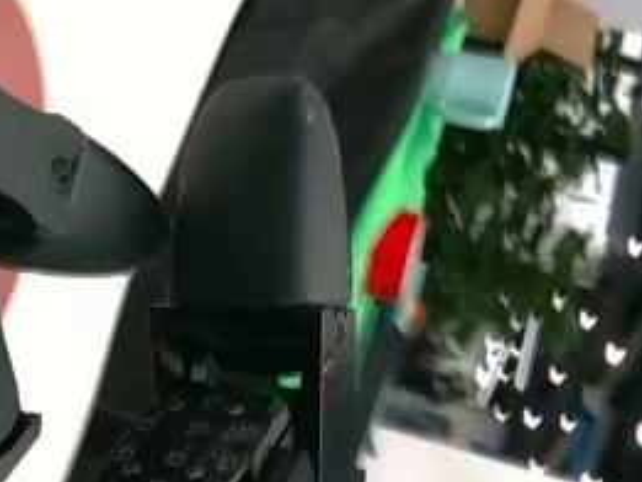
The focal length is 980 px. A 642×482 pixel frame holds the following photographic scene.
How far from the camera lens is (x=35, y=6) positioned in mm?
392

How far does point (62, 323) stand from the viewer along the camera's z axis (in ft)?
1.655

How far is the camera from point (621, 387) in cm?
560.4

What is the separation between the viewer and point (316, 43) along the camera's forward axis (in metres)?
1.056

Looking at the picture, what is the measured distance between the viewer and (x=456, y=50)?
1261 mm

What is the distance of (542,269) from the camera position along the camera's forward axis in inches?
161.95

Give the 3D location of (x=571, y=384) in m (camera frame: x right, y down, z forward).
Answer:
(1.423, 0.831, 5.636)

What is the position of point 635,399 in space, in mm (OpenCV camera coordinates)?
(1771, 907, 5597)

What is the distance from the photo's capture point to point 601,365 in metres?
5.614

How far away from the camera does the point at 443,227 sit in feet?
13.475

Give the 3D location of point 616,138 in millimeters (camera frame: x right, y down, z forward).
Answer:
(1241, -423, 4298)

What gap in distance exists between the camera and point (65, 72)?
1.422 feet
